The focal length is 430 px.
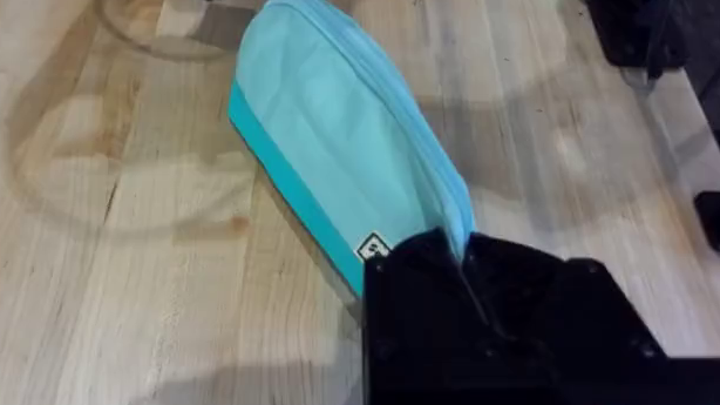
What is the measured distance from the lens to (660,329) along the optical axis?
26.9 cm

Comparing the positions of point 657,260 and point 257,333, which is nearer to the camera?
point 257,333

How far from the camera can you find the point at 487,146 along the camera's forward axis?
0.322 meters

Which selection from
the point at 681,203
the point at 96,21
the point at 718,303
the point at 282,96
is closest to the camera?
the point at 282,96

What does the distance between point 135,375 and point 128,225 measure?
9.2 centimetres

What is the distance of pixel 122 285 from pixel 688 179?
40.1cm

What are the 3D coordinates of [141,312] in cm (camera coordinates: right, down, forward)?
(-12.8, 6.4, 24.7)

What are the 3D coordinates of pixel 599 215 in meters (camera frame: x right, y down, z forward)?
(0.169, 0.009, 0.303)

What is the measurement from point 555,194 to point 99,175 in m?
0.316

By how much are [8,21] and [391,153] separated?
0.343 metres

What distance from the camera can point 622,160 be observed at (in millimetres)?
327

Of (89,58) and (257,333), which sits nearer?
(257,333)

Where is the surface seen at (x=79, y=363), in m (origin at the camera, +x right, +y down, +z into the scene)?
(-0.155, 0.088, 0.232)

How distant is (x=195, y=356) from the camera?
23.9cm

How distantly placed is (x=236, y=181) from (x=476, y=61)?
0.724 feet

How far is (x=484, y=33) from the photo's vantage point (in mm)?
376

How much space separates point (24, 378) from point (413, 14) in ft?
1.242

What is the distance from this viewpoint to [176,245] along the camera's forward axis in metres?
0.267

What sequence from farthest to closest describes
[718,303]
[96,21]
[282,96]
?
[96,21]
[718,303]
[282,96]

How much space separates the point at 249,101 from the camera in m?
0.250

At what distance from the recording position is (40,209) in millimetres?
270

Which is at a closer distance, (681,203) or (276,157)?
(276,157)

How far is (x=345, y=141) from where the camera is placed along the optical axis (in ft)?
0.717
